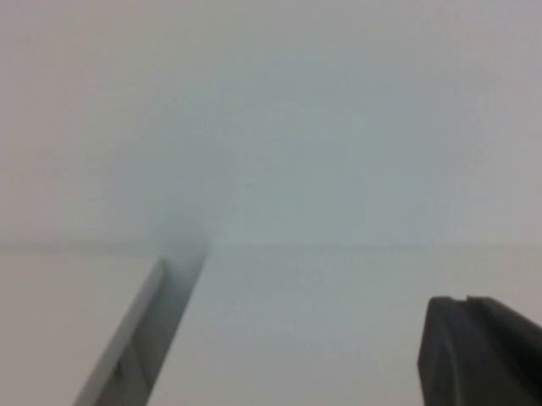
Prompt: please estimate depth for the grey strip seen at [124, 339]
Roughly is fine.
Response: 0.53 metres

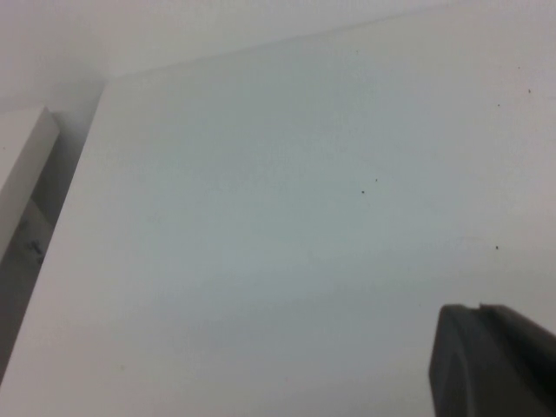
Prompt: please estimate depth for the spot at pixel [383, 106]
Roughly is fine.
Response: 0.40 metres

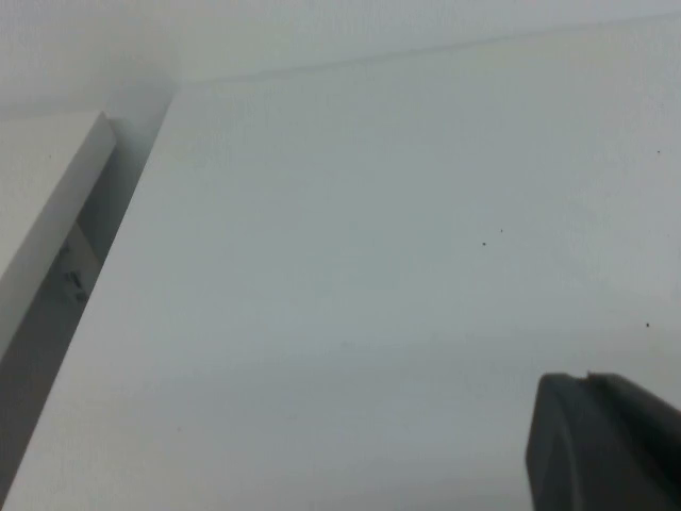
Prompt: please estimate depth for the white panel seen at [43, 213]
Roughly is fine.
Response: 0.42 metres

